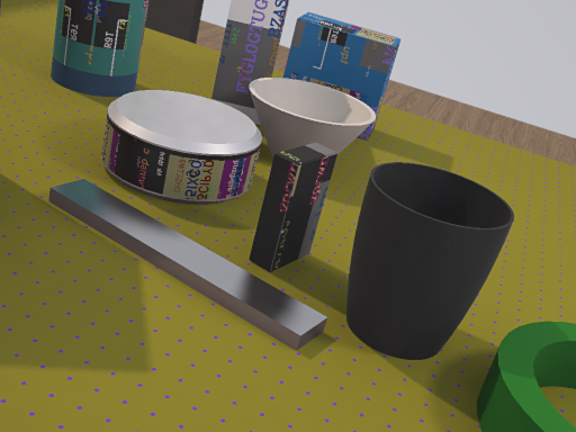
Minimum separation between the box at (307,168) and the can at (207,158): 0.044 m
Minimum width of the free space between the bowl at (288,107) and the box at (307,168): 0.083 m
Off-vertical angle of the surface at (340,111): 29°
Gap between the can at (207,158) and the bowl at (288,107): 0.016 m
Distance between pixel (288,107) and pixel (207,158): 0.139 m
